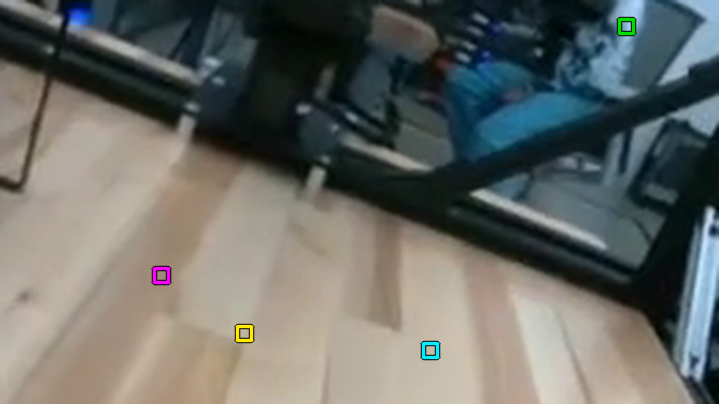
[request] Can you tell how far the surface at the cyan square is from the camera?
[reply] 54.9 centimeters
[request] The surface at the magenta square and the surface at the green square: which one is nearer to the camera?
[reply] the surface at the magenta square
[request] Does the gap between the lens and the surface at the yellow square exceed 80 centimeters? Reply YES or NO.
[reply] NO
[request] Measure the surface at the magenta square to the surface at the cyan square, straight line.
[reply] 16.6 centimeters
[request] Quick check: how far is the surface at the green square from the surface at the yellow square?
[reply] 227.9 centimeters
